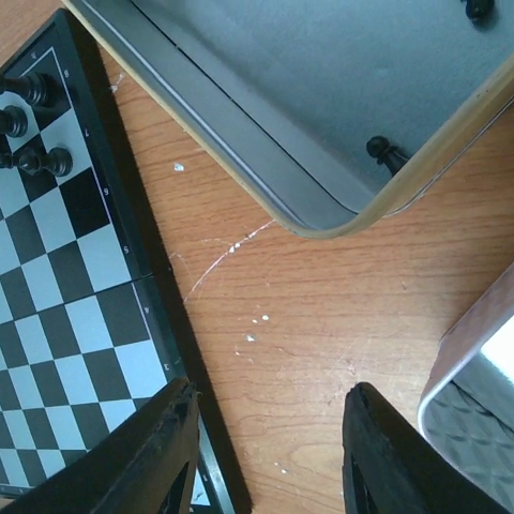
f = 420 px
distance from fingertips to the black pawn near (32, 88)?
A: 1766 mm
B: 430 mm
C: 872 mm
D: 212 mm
D
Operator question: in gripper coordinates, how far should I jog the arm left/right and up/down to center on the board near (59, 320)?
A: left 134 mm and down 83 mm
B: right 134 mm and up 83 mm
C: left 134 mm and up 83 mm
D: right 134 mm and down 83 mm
A
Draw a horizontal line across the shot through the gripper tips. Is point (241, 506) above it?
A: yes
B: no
B
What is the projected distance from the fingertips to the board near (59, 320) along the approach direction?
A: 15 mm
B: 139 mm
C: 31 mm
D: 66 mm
B
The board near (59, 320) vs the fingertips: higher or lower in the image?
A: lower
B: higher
B
